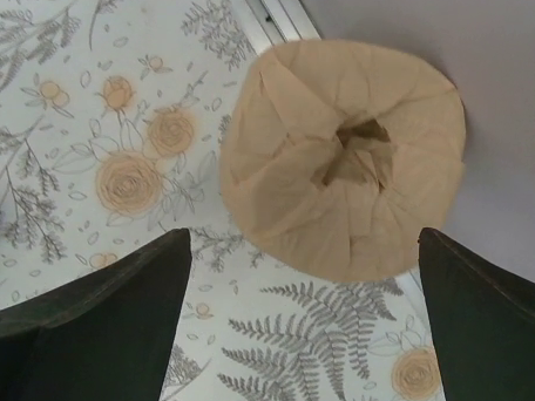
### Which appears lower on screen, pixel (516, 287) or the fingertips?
pixel (516, 287)

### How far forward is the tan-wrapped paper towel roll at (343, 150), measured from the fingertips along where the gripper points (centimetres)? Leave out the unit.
5.4

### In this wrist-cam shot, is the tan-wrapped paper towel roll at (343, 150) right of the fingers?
yep

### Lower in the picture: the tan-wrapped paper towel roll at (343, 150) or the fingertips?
the fingertips

